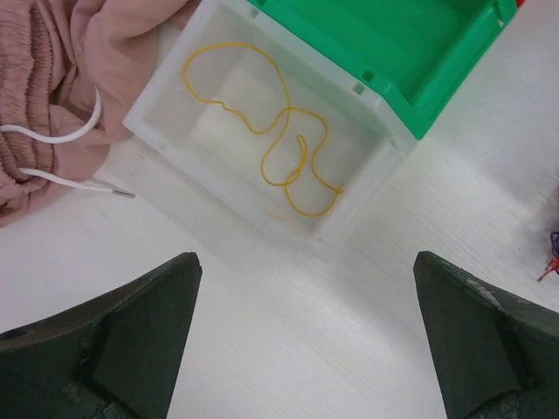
Q1. If the camera turned toward the white drawstring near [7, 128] and badly overshot, from which edge of the view would the white drawstring leave, right or left?
A1. Right

Q2. To get rid of the white drawstring with a single half-width crop, which side should I cut away, right or left?
A2. Left

